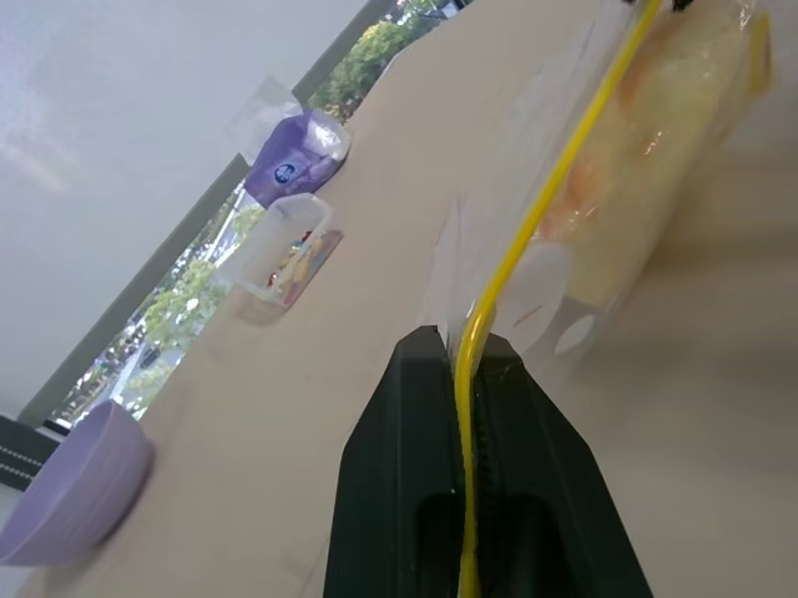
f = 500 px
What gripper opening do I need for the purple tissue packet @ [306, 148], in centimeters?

Around 7.5 centimeters.

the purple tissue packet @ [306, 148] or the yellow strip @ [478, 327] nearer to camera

The yellow strip.

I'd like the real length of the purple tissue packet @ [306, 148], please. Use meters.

Around 0.118 meters.

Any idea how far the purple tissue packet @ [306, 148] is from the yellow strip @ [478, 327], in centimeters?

Around 46.5 centimeters.

